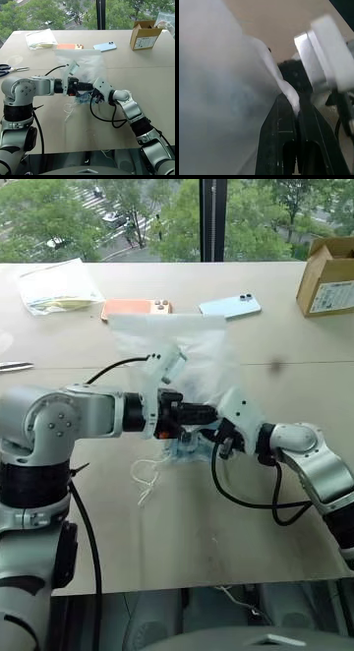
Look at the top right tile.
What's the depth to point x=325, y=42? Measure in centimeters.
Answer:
Approx. 8.9 centimeters.
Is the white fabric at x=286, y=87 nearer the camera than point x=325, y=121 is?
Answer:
No.
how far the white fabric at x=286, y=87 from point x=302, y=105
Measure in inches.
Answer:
Approx. 0.7 inches.
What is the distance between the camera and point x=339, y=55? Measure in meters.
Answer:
Approx. 0.089 meters.
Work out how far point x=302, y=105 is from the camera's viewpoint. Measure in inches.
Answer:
Approx. 2.8 inches.
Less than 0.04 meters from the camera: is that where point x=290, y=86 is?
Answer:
No.
